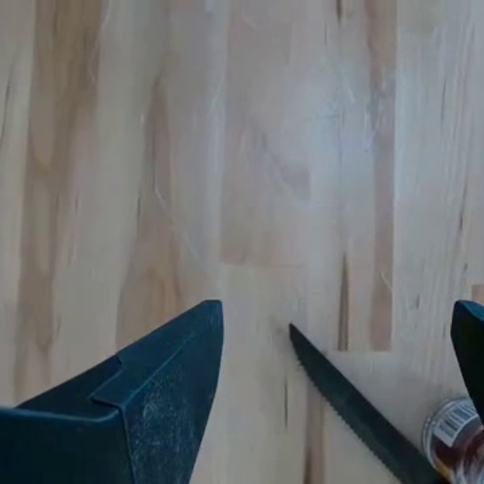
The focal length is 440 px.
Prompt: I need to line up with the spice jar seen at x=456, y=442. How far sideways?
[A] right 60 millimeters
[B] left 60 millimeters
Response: A

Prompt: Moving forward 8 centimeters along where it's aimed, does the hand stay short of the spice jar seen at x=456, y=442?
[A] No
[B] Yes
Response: A

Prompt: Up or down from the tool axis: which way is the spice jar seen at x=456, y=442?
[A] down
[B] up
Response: A

